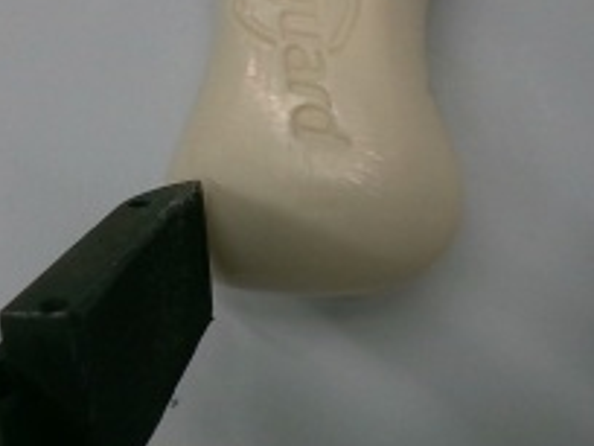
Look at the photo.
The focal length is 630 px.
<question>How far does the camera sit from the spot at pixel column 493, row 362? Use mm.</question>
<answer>114</answer>
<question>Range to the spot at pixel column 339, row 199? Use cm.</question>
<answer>10.0</answer>
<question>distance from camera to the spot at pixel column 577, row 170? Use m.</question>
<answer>0.119</answer>
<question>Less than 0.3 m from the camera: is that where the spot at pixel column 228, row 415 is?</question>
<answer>yes</answer>
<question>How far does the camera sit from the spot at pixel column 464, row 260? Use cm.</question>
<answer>12.0</answer>
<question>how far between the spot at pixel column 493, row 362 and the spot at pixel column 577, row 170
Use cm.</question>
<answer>4.1</answer>
